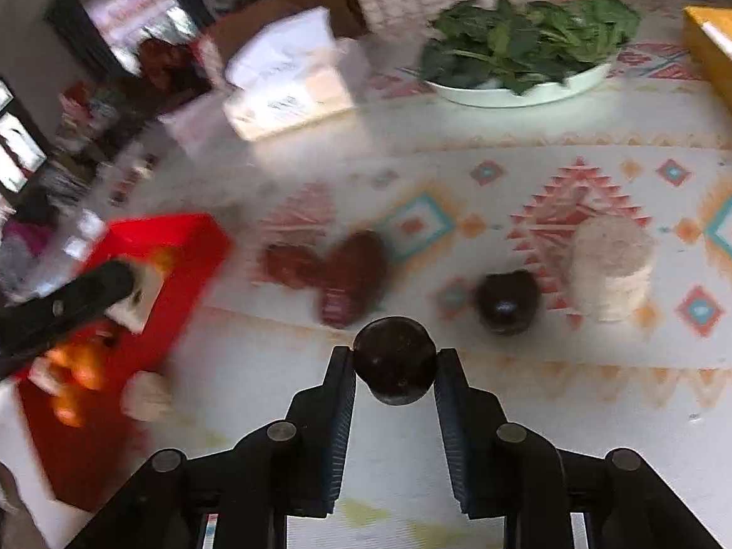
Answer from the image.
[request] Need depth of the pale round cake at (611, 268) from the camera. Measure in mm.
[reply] 117 millimeters
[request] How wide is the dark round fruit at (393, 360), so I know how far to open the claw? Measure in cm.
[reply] 2.4 centimeters
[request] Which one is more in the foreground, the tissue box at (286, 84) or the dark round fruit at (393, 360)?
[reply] the dark round fruit
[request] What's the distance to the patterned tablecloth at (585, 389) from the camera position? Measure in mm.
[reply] 123 millimeters
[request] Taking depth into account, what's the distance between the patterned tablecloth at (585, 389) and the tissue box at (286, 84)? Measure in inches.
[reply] 13.7 inches
